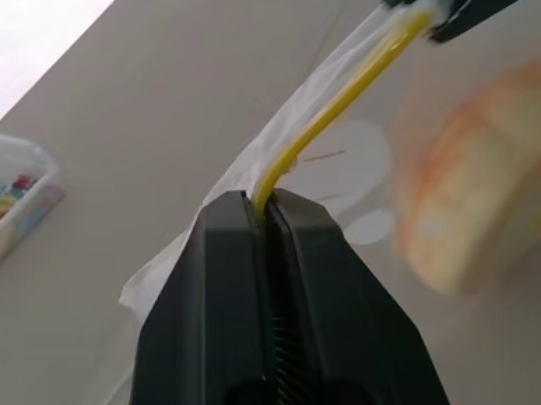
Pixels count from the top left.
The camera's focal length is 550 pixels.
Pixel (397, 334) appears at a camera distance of 6.8 centimetres.
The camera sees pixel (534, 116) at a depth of 17.7 centimetres.
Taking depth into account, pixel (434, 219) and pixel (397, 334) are 13.9 centimetres apart.
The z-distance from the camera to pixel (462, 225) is 19.2 centimetres.
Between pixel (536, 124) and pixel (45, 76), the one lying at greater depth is pixel (45, 76).
